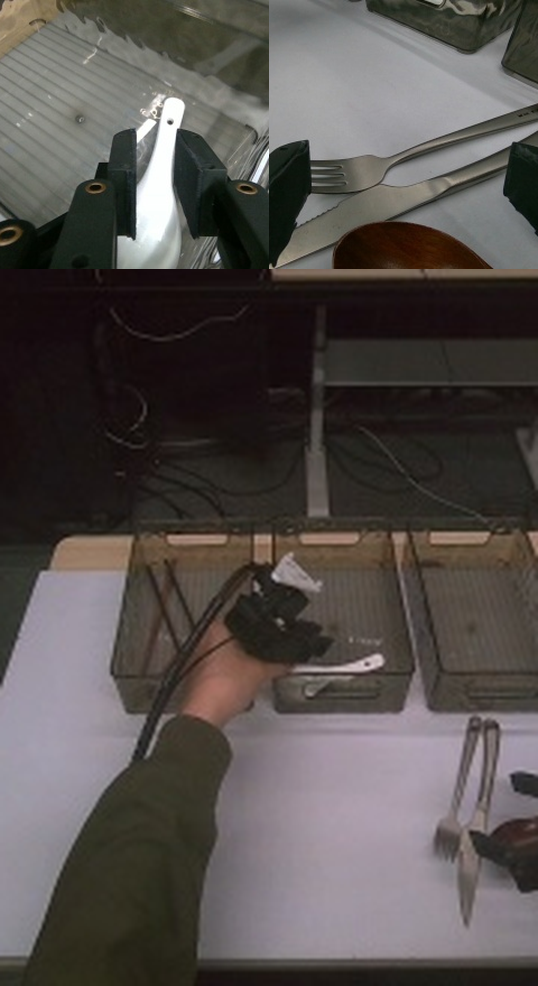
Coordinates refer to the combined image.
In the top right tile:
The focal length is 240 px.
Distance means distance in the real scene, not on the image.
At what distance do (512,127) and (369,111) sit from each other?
9.7cm

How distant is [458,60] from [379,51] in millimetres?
72

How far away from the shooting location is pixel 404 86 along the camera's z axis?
19.4 cm

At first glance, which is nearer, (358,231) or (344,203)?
(358,231)

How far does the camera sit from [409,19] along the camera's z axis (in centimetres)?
24.6

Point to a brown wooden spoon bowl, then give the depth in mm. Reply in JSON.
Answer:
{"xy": [404, 247], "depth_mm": 110}

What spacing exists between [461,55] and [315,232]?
0.18 metres

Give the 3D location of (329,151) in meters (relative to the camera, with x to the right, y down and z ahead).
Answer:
(-0.048, 0.011, 0.153)

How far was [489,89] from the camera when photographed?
191mm

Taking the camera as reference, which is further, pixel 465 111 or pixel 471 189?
pixel 465 111

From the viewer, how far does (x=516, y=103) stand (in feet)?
0.59

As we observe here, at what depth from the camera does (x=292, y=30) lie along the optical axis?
26.1 centimetres

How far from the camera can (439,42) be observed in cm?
23.6

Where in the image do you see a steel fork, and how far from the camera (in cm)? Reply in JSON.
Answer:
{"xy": [370, 168], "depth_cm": 14.4}

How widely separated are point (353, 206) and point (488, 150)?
0.283 ft

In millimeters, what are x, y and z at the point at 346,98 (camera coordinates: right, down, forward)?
(-44, -28, 186)

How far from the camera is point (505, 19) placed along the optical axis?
231 mm

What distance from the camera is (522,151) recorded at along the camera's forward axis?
0.266 feet

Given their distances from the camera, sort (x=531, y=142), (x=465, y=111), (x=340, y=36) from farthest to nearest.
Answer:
1. (x=340, y=36)
2. (x=465, y=111)
3. (x=531, y=142)
